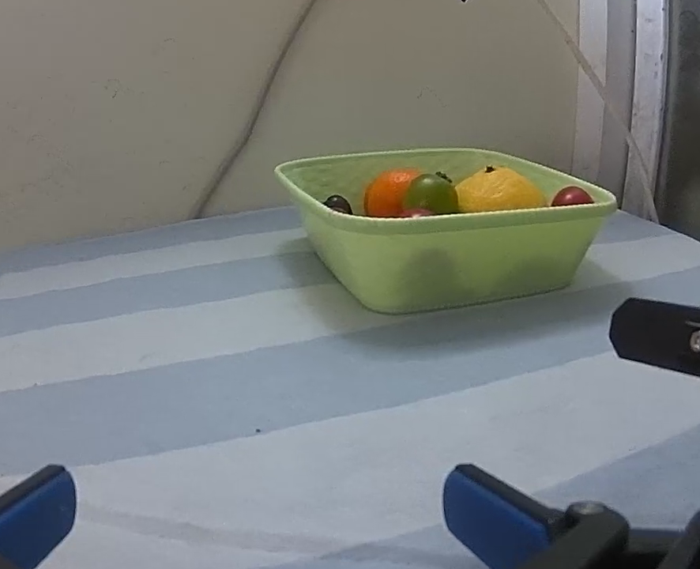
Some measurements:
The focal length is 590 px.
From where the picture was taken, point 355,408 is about 22.9 cm away.
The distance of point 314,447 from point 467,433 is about 5.8 cm.
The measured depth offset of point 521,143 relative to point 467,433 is 40.6 cm.
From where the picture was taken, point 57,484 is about 11.0 cm away.
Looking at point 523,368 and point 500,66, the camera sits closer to point 523,368.
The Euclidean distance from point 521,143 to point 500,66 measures 9.0 cm.
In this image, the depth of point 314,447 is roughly 20.6 cm.
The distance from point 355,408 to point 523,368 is 8.1 cm.
